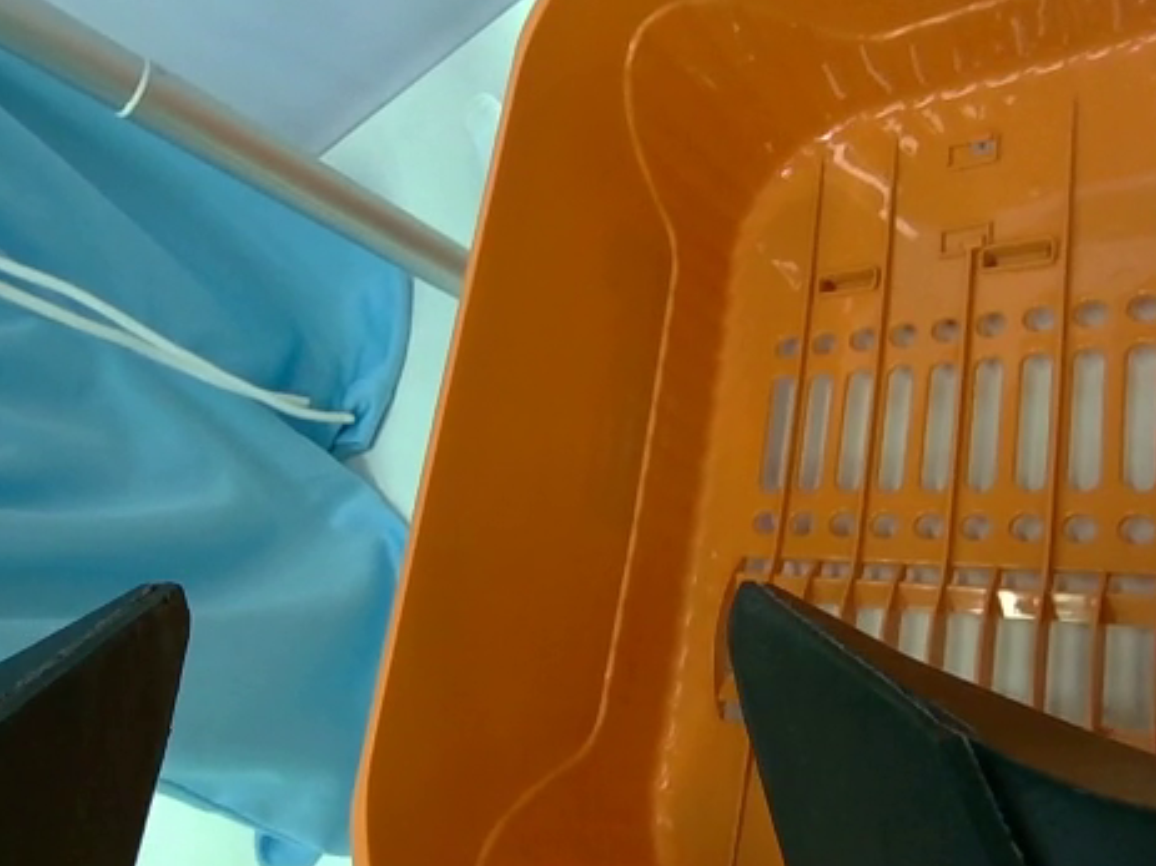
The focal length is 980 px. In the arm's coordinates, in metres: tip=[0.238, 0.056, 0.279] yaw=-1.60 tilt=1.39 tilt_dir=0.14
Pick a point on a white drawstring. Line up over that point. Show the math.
White drawstring: at (123, 330)
Spot straight below the gripper: (976, 784)
Error right in the picture ≈ -0.302 m
Error up in the picture ≈ 0.235 m
Picture right, in the arm's axes = (cos(yaw), sin(yaw)) = (cos(-1.60), sin(-1.60)) = (-0.029, -1.000)
Picture up, in the arm's axes = (-sin(yaw), cos(yaw)) = (1.000, -0.029)
Move = error right * picture right + error up * picture up = -0.302 * (-0.029, -1.000) + 0.235 * (1.000, -0.029) = (0.244, 0.295) m
Goal = tip + move = (0.238, 0.056) + (0.244, 0.295) = (0.482, 0.351) m
Length of the move = sqrt(0.244^2 + 0.295^2) = 0.383 m
Lined up before the move (within 0.02 m)? 0.383 >= 0.02, so no
